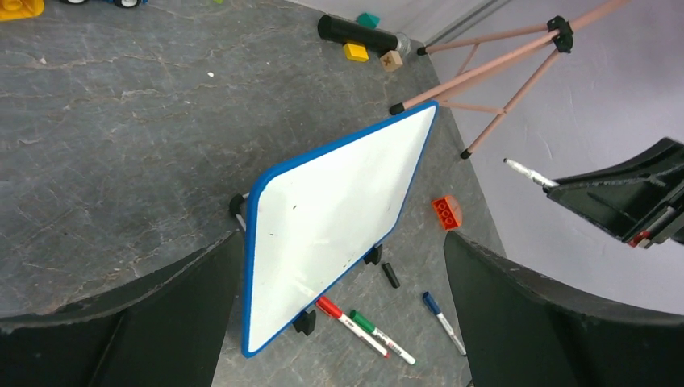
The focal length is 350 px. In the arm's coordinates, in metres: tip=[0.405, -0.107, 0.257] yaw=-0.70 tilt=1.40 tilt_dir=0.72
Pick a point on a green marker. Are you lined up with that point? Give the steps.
Green marker: at (366, 326)
Going straight down, the gripper lands at: (170, 306)
Error right in the image ~ 0.245 m
Error up in the image ~ -0.001 m
Image right, in the arm's axes = (cos(yaw), sin(yaw)) = (cos(-0.70), sin(-0.70)) = (0.765, -0.644)
Image up, in the arm's axes = (-sin(yaw), cos(yaw)) = (0.644, 0.765)
Move = error right * image right + error up * image up = 0.245 * (0.765, -0.644) + (-0.001) * (0.644, 0.765) = (0.187, -0.159) m
Target = tip + move = (0.405, -0.107) + (0.187, -0.159) = (0.592, -0.266) m
Length of the move = sqrt(0.187**2 + (-0.159)**2) = 0.245 m
Lined up (within 0.02 m)? 0.245 >= 0.02, so no
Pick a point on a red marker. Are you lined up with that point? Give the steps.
Red marker: at (328, 308)
Going straight down, the gripper lands at: (170, 306)
Error right in the image ~ 0.180 m
Error up in the image ~ 0.014 m
Image right, in the arm's axes = (cos(yaw), sin(yaw)) = (cos(-0.70), sin(-0.70)) = (0.765, -0.644)
Image up, in the arm's axes = (-sin(yaw), cos(yaw)) = (0.644, 0.765)
Move = error right * image right + error up * image up = 0.180 * (0.765, -0.644) + 0.014 * (0.644, 0.765) = (0.147, -0.105) m
Target = tip + move = (0.405, -0.107) + (0.147, -0.105) = (0.552, -0.212) m
Length of the move = sqrt(0.147**2 + (-0.105)**2) = 0.181 m
Lined up (within 0.02 m)? 0.181 >= 0.02, so no
